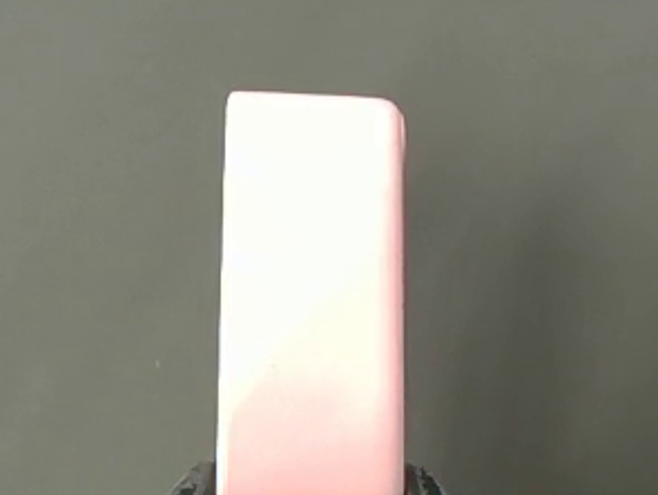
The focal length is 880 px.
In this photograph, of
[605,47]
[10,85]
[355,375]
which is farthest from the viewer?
[10,85]

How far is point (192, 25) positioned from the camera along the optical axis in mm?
271

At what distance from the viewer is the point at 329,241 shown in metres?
0.127

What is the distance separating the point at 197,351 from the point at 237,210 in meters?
0.103

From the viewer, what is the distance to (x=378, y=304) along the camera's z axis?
12.4cm

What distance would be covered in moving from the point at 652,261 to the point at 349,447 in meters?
0.089

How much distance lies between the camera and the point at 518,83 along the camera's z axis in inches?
8.20

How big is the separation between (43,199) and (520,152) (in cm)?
15.2

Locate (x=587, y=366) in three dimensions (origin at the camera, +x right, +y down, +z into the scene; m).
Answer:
(0.052, 0.024, 0.175)

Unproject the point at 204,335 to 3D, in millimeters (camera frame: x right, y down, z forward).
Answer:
(-32, 23, 225)

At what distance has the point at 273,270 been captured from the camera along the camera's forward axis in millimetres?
126

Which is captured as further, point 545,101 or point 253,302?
point 545,101

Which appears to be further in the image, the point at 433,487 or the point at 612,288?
the point at 612,288

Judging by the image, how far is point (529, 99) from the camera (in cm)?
20.5

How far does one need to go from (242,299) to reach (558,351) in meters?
0.082

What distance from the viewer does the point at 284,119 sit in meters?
0.131

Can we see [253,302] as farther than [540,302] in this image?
No

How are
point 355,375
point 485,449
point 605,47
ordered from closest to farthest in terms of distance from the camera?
1. point 355,375
2. point 485,449
3. point 605,47

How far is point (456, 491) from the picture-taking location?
0.178 m

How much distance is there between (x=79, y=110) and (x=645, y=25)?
0.171m

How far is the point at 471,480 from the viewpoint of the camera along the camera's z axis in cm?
17.7

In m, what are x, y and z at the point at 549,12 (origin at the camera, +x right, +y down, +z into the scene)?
(0.052, -0.054, 0.211)

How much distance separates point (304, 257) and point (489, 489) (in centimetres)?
7.7
